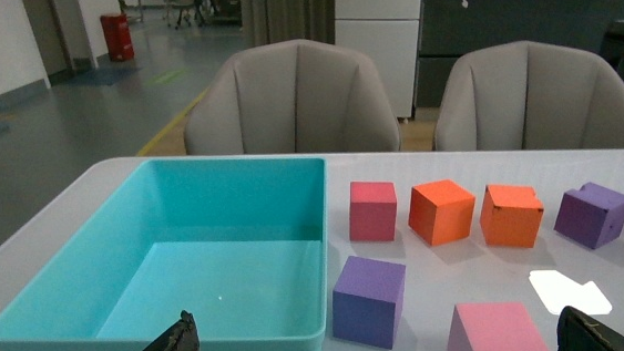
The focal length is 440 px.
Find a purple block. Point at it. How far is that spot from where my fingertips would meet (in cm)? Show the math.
Where the fingertips would meet: at (364, 312), depth ≈ 10.2 cm
Purple block: at (368, 290), depth ≈ 40.2 cm
Forward = object depth − fingertip depth = 40.2 − 10.2 = 30.0 cm
Right of the fingertips ≈ 3.0 cm
Down from the fingertips ≈ 4.4 cm
Straight-line distance = √(forward² + right² + down²) = √(30.0² + 3.0² + 4.4²) = 30.5 cm
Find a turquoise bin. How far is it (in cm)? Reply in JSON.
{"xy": [216, 239], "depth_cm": 58.5}
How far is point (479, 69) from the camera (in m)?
0.997
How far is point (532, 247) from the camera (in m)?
0.568
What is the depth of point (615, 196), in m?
0.557
